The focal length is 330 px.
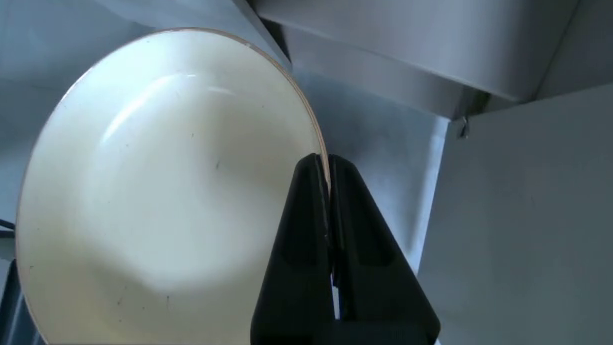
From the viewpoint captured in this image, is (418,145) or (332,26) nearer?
(332,26)

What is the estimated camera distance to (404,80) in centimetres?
65.5

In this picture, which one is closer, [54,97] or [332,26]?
[332,26]

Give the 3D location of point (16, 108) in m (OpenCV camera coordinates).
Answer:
(-0.544, -0.120, 0.588)

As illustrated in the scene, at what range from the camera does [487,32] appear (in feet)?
1.34

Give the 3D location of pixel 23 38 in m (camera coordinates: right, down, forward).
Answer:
(-0.499, -0.237, 0.554)

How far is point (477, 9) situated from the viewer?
0.40 metres

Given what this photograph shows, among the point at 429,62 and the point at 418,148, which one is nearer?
the point at 429,62

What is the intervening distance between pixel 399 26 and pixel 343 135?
0.43 meters

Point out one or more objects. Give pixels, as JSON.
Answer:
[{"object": "shallow bowl", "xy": [162, 185]}]

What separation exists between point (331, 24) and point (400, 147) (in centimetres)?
46.4

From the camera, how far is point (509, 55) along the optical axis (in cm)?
40.9

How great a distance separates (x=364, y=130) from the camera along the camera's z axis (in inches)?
32.65

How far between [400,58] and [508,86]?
142 mm

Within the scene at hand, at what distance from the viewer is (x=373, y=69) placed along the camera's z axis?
0.66m

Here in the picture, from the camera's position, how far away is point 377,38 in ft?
1.40

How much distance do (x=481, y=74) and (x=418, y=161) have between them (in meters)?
0.42

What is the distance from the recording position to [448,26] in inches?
16.33
